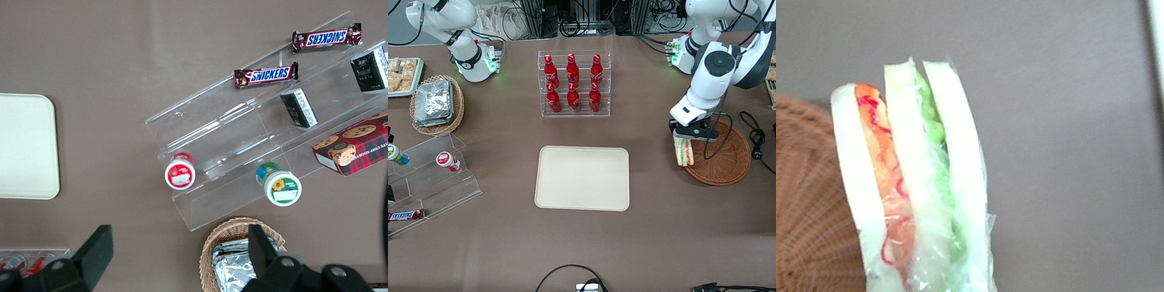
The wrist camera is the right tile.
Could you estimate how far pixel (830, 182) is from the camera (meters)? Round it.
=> 0.34
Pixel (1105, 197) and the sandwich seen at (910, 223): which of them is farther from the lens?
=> pixel (1105, 197)
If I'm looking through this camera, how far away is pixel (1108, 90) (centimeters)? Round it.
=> 34
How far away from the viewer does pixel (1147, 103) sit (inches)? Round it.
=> 13
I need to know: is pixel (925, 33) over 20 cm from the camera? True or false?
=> True
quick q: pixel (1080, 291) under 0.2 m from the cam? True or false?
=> False
